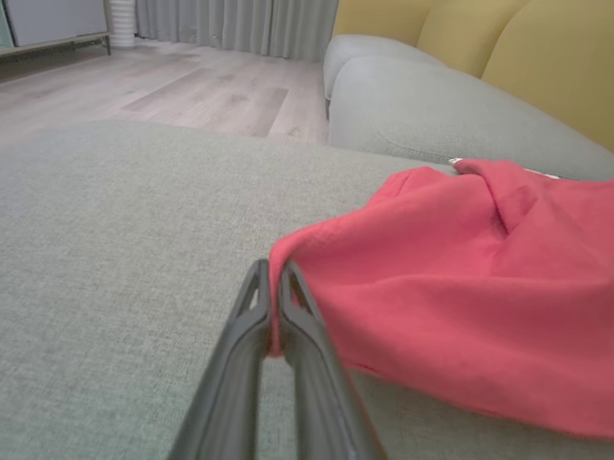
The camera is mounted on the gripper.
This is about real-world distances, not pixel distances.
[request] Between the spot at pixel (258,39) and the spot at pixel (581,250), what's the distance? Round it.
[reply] 366 cm.
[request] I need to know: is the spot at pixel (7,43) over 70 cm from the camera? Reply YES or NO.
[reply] YES.
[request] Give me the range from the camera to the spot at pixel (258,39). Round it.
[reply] 321 cm.
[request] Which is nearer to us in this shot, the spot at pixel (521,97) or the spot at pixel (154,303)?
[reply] The spot at pixel (154,303).
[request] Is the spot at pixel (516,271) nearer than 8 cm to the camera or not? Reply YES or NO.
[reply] NO.
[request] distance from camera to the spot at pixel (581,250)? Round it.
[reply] 18 cm.
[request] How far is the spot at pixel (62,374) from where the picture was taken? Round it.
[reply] 12 cm.
